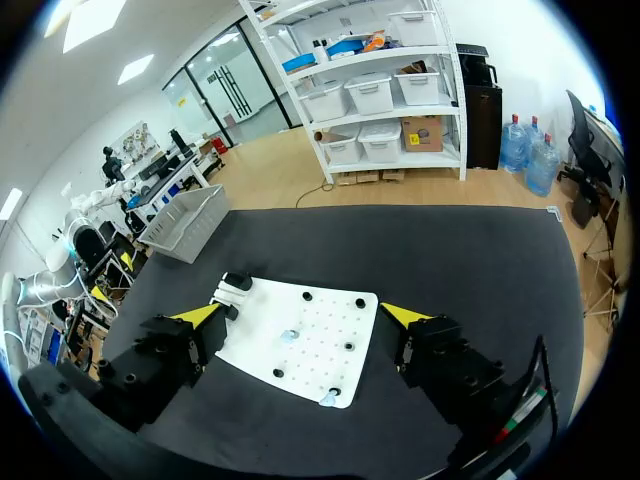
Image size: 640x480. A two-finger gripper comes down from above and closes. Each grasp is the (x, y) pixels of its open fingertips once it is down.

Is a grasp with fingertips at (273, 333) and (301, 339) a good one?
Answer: No

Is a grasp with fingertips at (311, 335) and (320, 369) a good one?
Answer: No

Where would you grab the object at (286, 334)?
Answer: [[288, 325], [290, 345]]

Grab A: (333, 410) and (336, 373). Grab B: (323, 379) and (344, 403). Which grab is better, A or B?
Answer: A

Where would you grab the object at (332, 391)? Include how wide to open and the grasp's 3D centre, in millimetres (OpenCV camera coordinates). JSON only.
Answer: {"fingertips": [[333, 403], [335, 379]], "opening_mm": 32, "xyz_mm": [31, 187, 197]}

